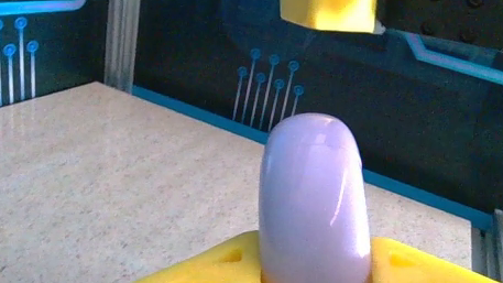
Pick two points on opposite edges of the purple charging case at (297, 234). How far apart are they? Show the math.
Real span ≈ 1.9 cm
Opposite edges: (259, 237), (369, 230)
Apparent span = √((369 − 259)² + (237 − 230)²) = 110 px
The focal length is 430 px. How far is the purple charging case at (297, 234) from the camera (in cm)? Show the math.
Depth = focal length × real span / apparent span = 430 × 1.9 / 110 = 7.4 cm
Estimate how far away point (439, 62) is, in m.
0.656
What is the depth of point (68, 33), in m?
0.722
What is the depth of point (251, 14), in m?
0.739
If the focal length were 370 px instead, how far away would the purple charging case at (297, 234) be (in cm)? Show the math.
Depth = focal length × real span / apparent span = 370 × 1.9 / 110 = 6.4 cm
